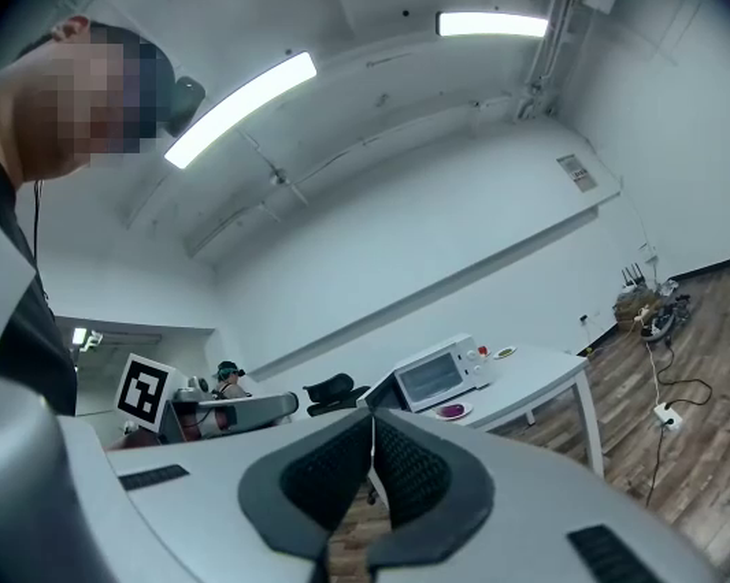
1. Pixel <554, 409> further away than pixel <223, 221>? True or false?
False
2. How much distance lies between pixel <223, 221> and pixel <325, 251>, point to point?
~1.35 m
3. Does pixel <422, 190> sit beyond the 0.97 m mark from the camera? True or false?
True
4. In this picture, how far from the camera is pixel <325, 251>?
~2.34 m
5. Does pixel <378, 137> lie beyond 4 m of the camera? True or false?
False
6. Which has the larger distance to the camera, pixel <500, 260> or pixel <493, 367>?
Pixel <500, 260>
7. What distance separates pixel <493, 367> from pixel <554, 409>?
~1.03 m
